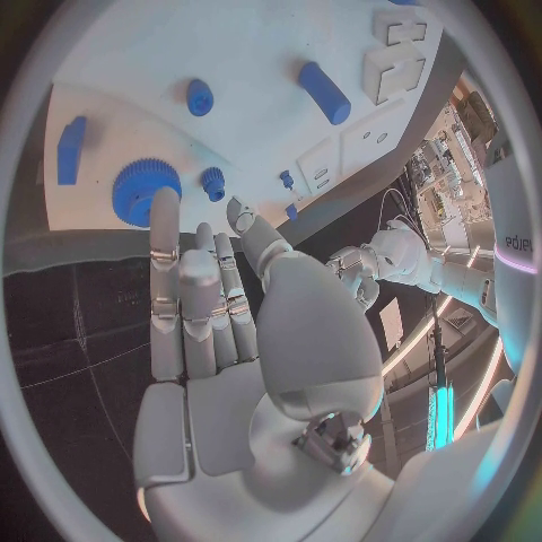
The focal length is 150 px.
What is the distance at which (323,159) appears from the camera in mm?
181

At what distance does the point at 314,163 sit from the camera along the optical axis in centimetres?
18.1

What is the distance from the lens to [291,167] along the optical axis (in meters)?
0.182

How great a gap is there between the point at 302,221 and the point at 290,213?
0.533ft

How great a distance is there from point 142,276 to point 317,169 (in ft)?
2.432

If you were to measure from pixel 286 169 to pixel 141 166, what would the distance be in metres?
0.162

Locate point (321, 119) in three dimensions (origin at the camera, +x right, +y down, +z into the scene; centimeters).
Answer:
(5.6, -12.3, 12.0)

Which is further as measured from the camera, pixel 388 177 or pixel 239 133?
pixel 388 177

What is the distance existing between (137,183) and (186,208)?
0.251 ft

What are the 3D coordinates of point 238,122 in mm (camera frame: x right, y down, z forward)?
(-19, -84, 88)

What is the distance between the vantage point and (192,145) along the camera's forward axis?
93 millimetres

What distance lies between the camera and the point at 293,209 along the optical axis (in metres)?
0.286

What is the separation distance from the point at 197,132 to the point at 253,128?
4.5 centimetres

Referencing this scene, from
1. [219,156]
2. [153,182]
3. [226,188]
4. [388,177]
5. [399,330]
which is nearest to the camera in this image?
[153,182]

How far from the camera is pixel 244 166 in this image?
0.140 meters

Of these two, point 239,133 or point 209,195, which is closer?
point 239,133

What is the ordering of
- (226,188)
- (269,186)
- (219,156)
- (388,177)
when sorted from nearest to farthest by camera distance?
(219,156)
(226,188)
(269,186)
(388,177)

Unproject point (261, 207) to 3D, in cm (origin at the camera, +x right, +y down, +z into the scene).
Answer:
(-0.7, -8.3, 24.3)

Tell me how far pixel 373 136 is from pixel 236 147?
0.204 m

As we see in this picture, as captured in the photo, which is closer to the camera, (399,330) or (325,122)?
(325,122)

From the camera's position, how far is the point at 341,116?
6.5cm

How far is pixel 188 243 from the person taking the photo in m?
0.227

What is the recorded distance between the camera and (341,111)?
0.201ft
